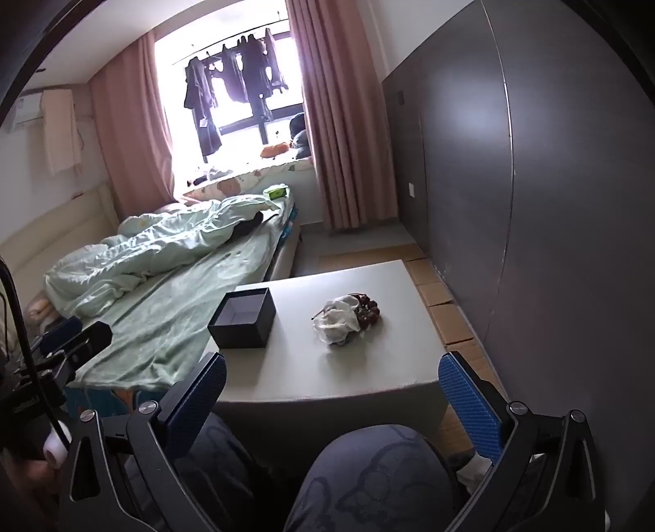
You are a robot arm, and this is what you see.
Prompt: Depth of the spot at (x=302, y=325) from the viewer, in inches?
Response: 18.5 in.

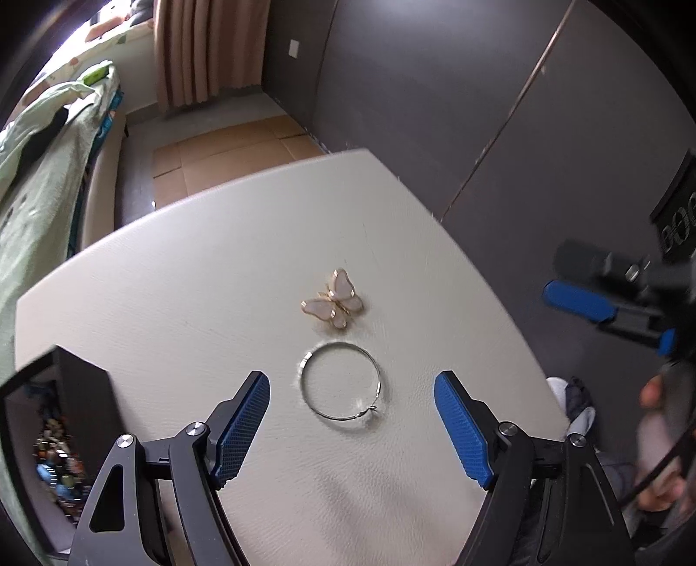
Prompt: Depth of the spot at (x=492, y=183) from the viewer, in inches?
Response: 18.3 in.

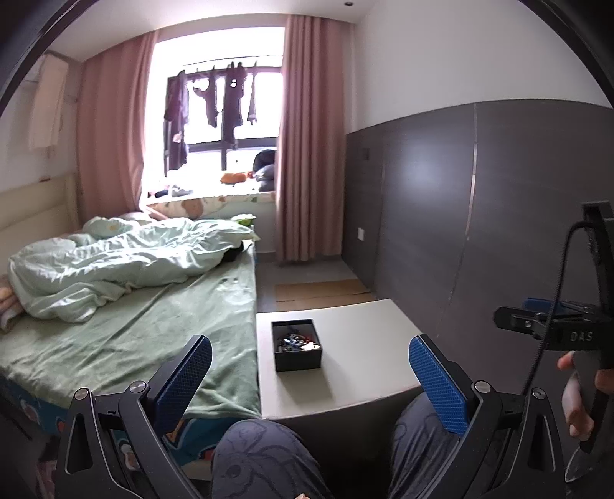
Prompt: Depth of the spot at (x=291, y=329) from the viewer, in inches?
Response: 22.1 in.

